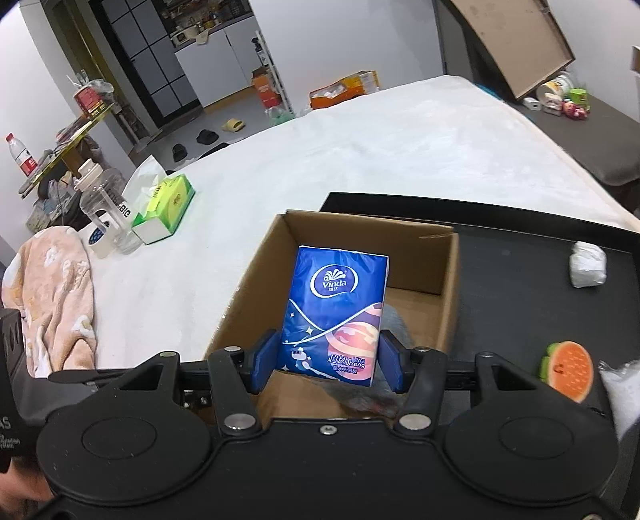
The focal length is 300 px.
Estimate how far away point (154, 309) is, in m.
0.405
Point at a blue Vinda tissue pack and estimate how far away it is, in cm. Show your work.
Location: (336, 297)
Edge pixels: (324, 378), (342, 250)
Span in the image = √((342 − 324)² + (378 − 250)²) = 129 px
True span ≈ 6.0 cm
Distance = focal length × true span / span in the image = 300 × 6.0 / 129 = 14.0 cm
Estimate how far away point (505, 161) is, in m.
0.378
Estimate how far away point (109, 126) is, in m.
2.128
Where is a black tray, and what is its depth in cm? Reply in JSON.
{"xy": [521, 304], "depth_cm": 25.0}
